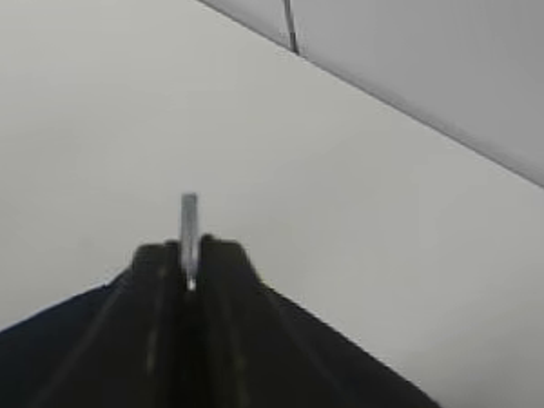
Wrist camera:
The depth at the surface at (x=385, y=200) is 42.2 cm.
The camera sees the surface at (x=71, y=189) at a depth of 46.2 cm.
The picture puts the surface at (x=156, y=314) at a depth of 9.6 cm.
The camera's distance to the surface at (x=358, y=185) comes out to 43.0 cm.
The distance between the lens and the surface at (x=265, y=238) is 42.1 cm.
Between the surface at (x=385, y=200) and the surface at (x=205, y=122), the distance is 11.1 cm.
